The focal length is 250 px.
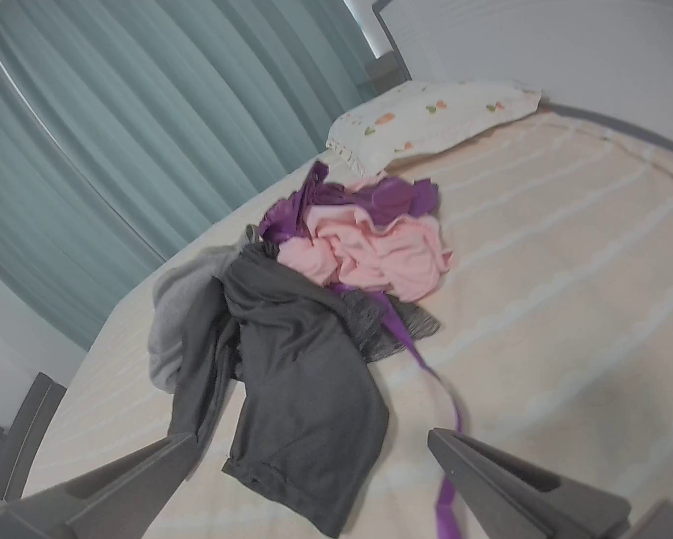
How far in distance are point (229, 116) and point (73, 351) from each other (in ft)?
8.70

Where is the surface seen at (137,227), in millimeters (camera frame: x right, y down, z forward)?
(-1260, -318, 1343)

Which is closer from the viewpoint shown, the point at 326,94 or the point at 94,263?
the point at 326,94

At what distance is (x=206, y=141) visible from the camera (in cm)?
120.4

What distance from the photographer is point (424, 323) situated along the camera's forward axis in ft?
0.72

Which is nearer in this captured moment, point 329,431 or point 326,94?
point 329,431

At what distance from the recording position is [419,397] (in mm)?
181

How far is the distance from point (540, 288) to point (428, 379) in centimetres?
13.3

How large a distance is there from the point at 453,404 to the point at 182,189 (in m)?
1.60

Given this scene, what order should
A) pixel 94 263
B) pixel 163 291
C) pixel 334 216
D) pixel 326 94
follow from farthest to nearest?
pixel 94 263 > pixel 326 94 > pixel 163 291 > pixel 334 216

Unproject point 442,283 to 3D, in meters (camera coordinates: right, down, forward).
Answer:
(0.108, 0.012, 0.252)

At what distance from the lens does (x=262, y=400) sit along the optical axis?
0.711ft

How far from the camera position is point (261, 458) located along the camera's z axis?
171mm

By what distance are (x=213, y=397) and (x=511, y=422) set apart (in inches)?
12.14

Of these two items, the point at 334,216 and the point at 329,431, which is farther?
the point at 334,216

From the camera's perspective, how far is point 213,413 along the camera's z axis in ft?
0.81

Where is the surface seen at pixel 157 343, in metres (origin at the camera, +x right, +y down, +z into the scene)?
(-0.265, 0.103, 0.309)

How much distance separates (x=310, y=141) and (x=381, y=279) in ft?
4.21

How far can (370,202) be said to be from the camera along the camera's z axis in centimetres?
28.8

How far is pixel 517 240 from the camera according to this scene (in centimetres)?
25.0

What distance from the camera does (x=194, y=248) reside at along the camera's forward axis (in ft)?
3.29

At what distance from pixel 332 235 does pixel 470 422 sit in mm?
228

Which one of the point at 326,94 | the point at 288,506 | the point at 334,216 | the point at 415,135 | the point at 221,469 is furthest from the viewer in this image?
the point at 326,94
